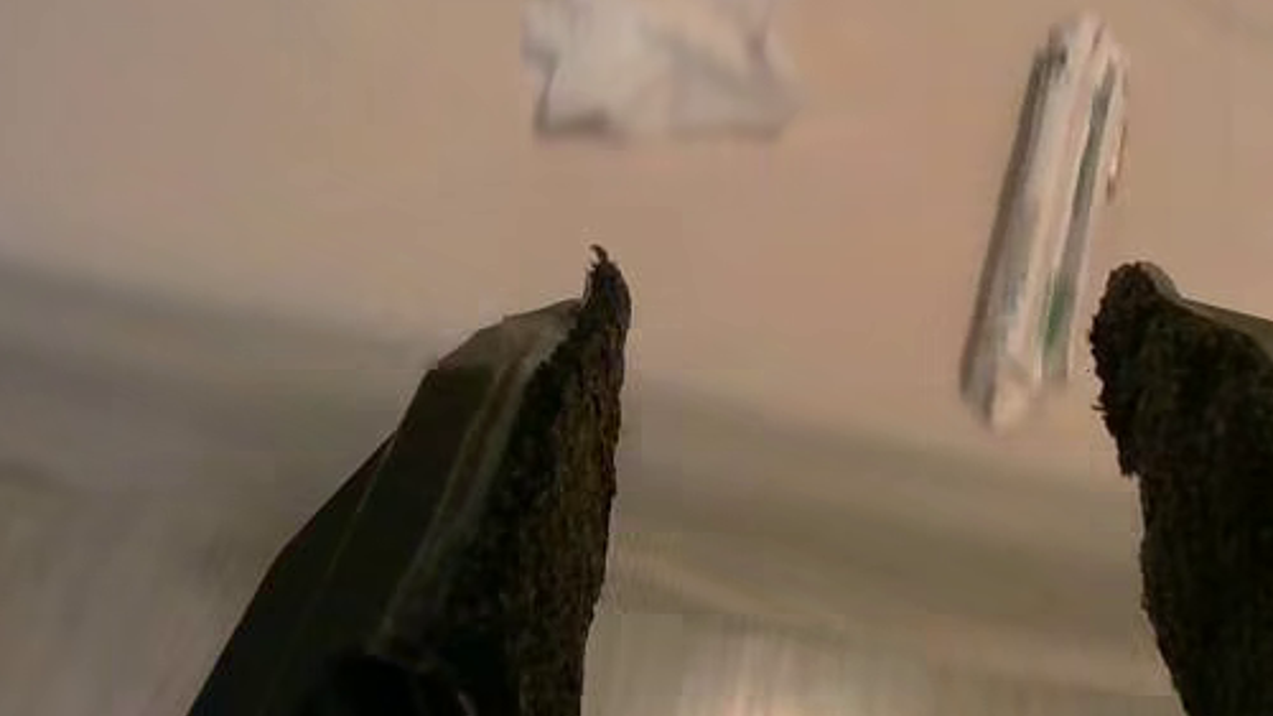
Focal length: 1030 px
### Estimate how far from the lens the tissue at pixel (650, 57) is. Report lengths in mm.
313 mm

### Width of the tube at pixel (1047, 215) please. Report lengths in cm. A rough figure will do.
3 cm

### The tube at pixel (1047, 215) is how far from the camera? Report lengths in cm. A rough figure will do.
31 cm

